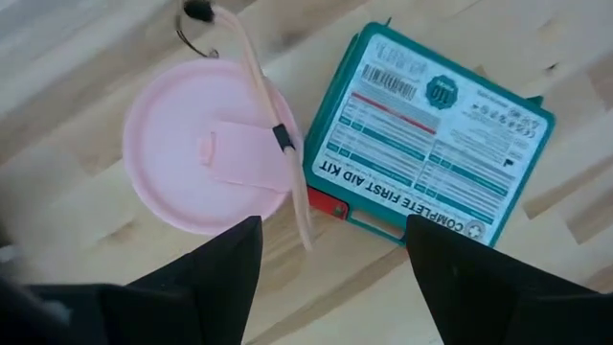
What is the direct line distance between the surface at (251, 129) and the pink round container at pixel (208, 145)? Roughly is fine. Roughly 2 cm
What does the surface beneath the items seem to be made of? It seems to be made of wood.
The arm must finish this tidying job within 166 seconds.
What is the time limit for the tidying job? 166 seconds
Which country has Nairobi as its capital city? Kenya
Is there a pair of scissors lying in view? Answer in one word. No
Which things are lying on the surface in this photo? First aid kit, pink round item, thin pale strip with dark bands
